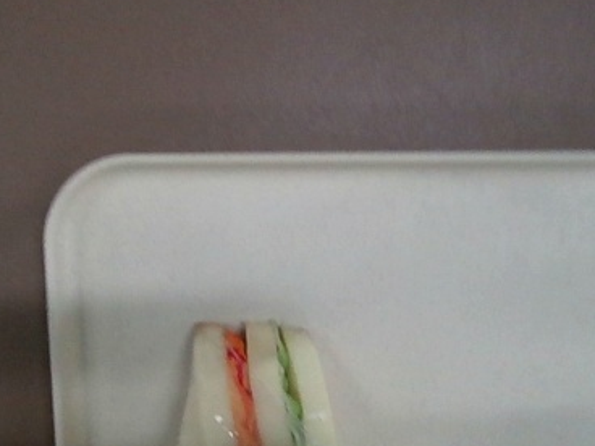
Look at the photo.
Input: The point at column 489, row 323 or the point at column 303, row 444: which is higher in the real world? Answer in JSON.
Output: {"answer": "point at column 303, row 444"}
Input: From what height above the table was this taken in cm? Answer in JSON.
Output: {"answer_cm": 25.5}
